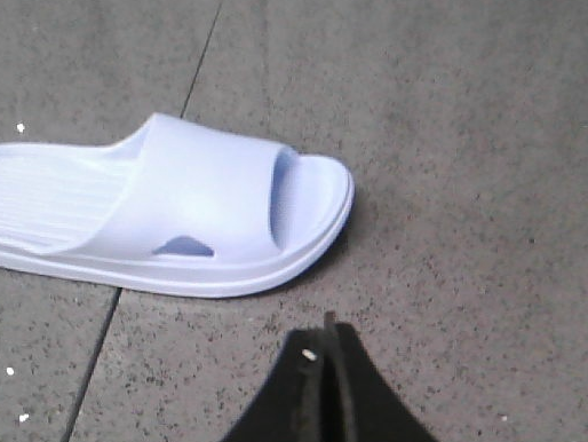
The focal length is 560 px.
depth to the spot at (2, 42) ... 49.2 cm
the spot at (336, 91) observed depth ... 44.8 cm
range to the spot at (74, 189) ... 33.5 cm
